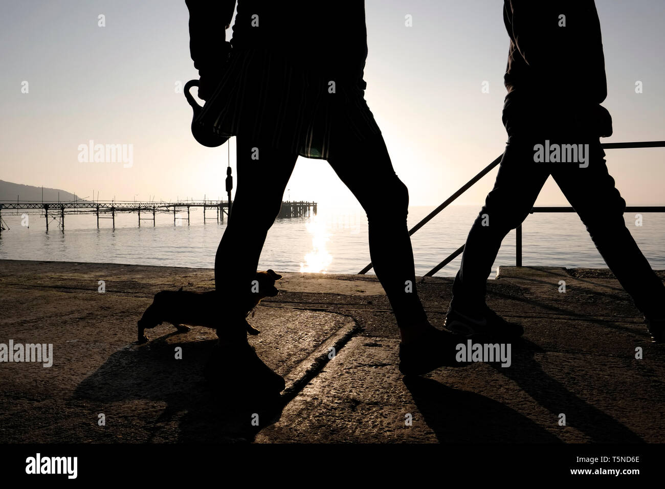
| the sneaker at column 481, row 324 z distance from camera | 2.33 m |
| the walking shoe at column 243, row 370 z distance from camera | 1.75 m |
| the spot at column 576, row 19 z distance from camera | 2.16 m |
| the spot at column 531, row 22 z distance from camera | 2.18 m |
| the spot at column 200, row 17 z distance from camera | 1.80 m |
| the spot at column 524, row 193 z distance from camera | 2.32 m |
